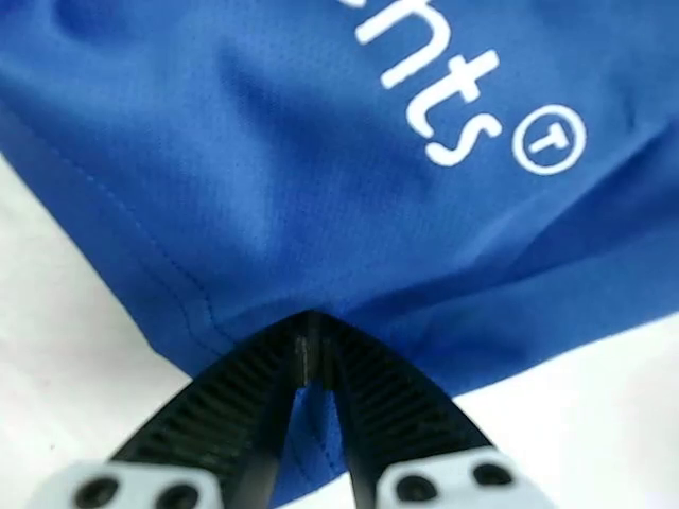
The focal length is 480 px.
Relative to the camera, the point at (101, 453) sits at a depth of 130 mm.
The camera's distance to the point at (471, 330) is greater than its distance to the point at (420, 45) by 31 mm.
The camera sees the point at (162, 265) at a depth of 112 mm.
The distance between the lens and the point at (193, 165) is 103 mm.
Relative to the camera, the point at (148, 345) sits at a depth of 116 mm.
